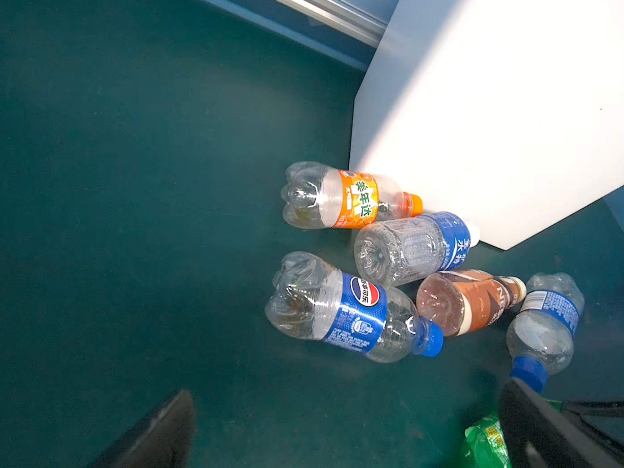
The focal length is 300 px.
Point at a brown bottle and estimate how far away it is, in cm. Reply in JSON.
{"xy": [462, 298], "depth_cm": 27.1}
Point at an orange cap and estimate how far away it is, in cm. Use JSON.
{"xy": [415, 197], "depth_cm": 33.4}
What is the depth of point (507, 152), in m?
0.292
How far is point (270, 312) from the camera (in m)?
0.224
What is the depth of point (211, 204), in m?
0.277
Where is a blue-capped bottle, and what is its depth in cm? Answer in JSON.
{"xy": [327, 306], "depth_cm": 21.9}
